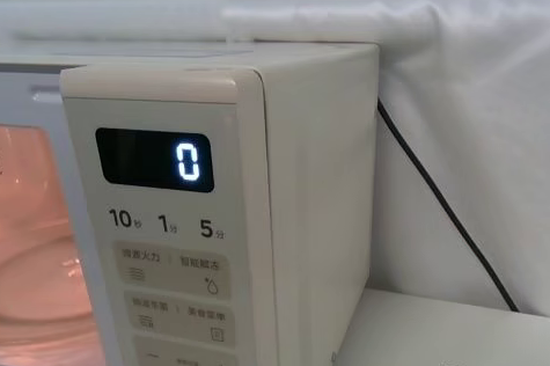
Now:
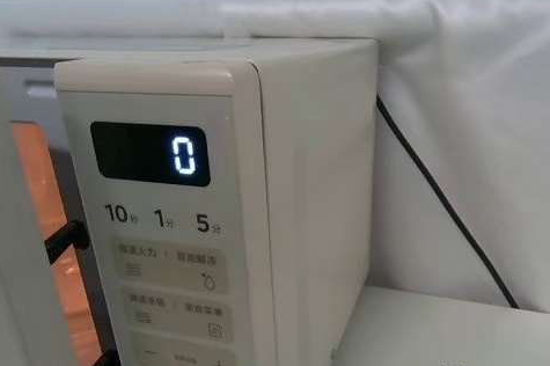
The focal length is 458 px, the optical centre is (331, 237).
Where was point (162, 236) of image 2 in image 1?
[166, 241]
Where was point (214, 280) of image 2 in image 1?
[217, 285]
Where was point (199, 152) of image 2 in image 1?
[203, 158]
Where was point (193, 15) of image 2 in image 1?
[196, 19]
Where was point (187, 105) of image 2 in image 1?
[191, 112]
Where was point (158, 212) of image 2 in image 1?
[162, 217]
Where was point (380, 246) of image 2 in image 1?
[380, 249]
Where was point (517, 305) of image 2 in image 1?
[516, 308]
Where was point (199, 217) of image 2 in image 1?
[203, 222]
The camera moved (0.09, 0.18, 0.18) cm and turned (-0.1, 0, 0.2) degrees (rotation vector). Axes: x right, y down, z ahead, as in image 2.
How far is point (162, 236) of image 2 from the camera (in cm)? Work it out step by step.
Same point in image 1: (166, 241)
Lens distortion: small
With the camera's turn undone = (166, 241) rotated by (0.1, 0, -0.2) degrees = (166, 241)
Shift in y = 241 - 236 = 5 px, too small to triangulate
Depth ≈ 19.7 cm
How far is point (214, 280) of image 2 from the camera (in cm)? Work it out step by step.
Same point in image 1: (217, 285)
Lens distortion: small
With the camera's turn undone = (217, 285) rotated by (0.1, 0, -0.2) degrees = (217, 285)
Shift in y = 285 - 280 = 5 px, too small to triangulate
Depth ≈ 19.9 cm
